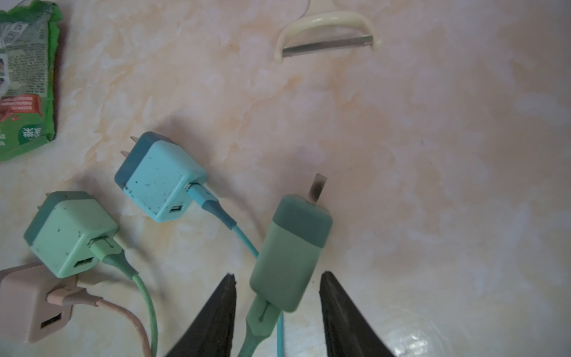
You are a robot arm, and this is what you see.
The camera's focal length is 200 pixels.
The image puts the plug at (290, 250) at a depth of four inches.
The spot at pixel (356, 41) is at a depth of four inches.
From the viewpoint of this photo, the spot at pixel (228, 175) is six inches away.
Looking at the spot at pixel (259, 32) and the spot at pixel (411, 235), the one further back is the spot at pixel (259, 32).
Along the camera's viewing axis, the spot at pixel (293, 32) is five inches out.
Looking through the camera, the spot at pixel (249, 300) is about five inches away.
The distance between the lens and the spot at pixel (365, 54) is five inches.
